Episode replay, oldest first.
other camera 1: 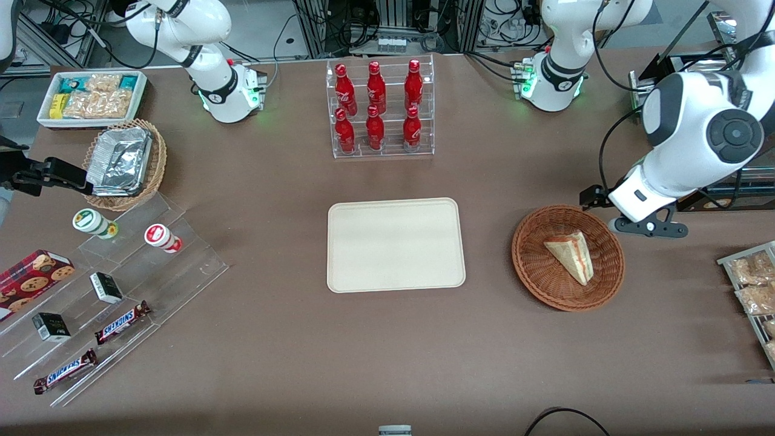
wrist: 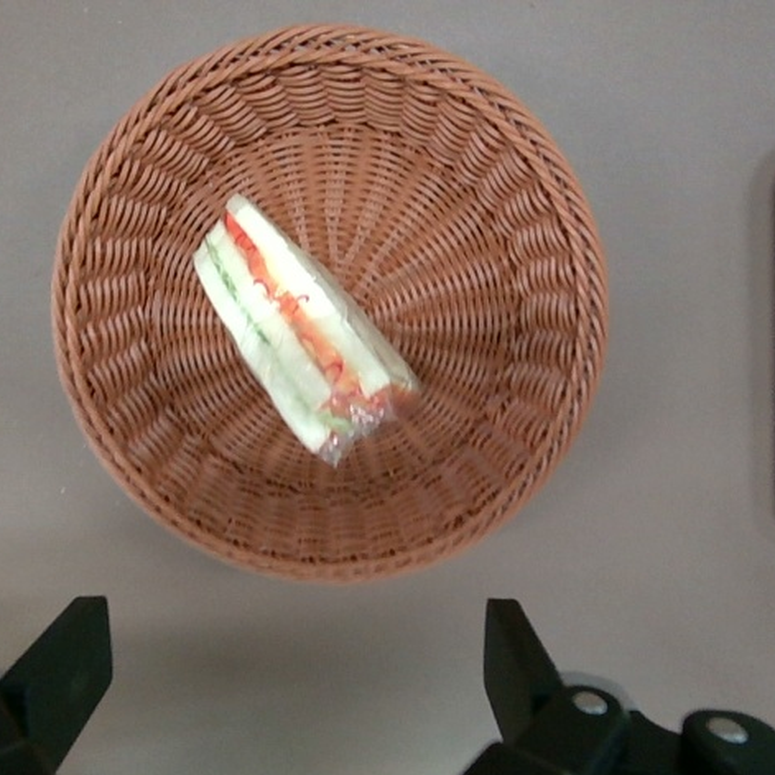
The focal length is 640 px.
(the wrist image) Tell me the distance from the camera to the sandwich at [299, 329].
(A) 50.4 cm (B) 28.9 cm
B
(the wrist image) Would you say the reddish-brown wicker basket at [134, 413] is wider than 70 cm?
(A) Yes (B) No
B
